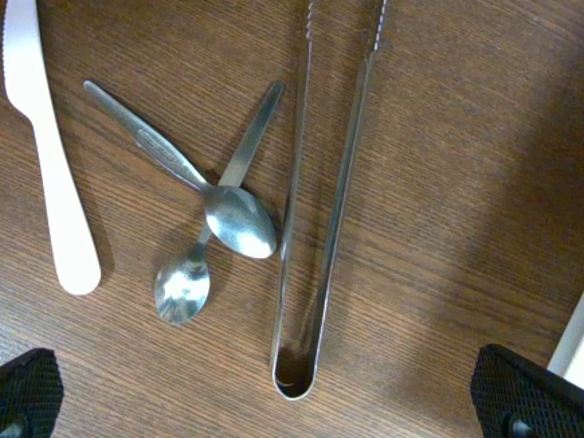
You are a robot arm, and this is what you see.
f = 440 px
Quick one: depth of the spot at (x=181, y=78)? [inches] 9.1 inches
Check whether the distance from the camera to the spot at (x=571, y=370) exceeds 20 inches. no
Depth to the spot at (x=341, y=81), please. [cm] 23.8 centimeters
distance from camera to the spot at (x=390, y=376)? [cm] 23.6 centimeters
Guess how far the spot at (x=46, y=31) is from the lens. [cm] 22.5 centimeters
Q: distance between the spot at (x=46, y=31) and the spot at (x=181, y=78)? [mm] 77 millimeters
